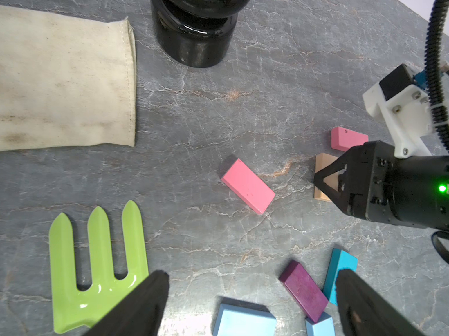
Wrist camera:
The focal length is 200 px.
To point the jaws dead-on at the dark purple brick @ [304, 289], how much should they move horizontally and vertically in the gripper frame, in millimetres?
65 millimetres to the right, then 129 millimetres down
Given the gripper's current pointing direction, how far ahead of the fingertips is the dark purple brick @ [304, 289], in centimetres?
Around 8.0 centimetres
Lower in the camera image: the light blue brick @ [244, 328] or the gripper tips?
The light blue brick @ [244, 328]
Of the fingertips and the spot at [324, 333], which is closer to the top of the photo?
The fingertips
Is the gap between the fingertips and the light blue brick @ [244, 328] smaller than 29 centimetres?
Yes
